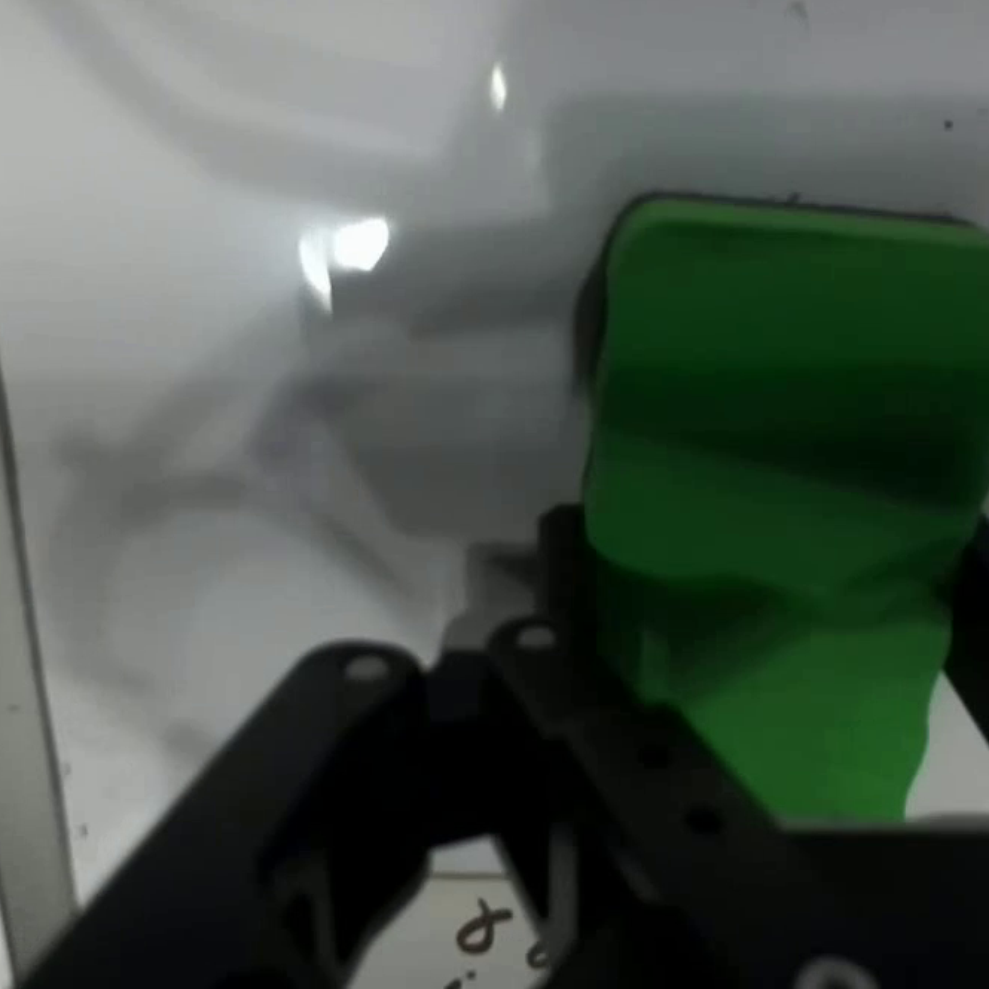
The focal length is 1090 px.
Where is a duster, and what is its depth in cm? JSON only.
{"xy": [809, 440], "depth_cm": 14.3}
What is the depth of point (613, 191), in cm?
14.8
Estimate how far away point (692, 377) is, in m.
0.140
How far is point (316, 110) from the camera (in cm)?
14.3
